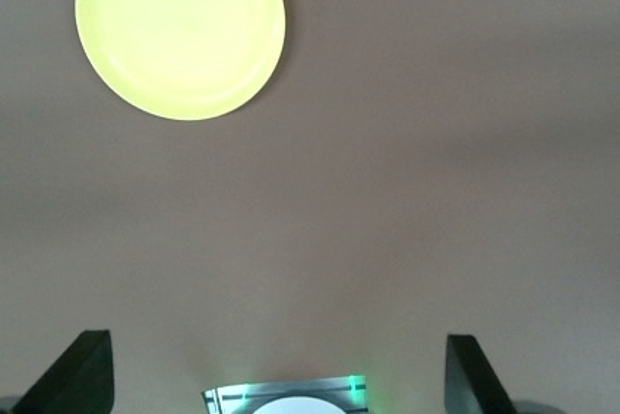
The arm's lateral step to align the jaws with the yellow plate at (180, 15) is 11 centimeters left.
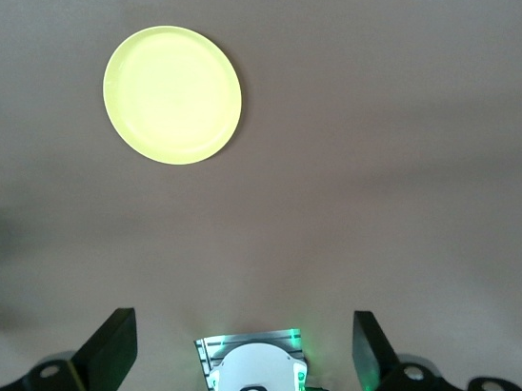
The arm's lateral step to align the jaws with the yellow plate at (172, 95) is 12 centimeters left.
